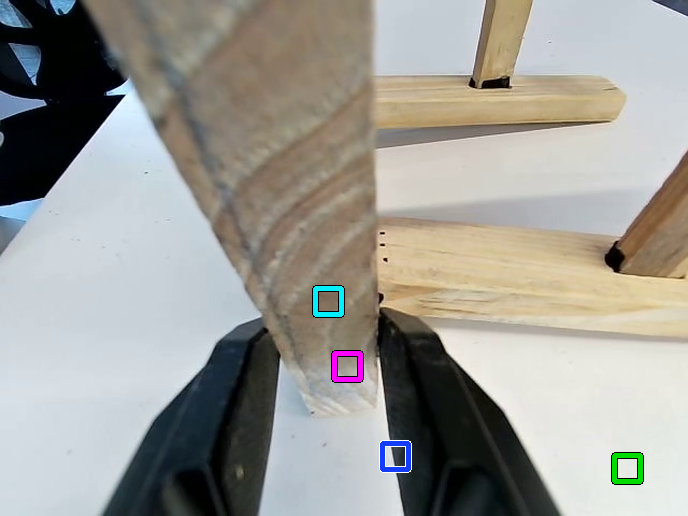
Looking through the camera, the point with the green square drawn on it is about 4.1in away.
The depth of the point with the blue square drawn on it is 2.9in.
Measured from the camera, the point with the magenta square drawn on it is 3.6in away.
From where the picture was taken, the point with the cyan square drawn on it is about 2.9in away.
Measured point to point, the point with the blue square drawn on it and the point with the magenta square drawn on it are 1.0in apart.
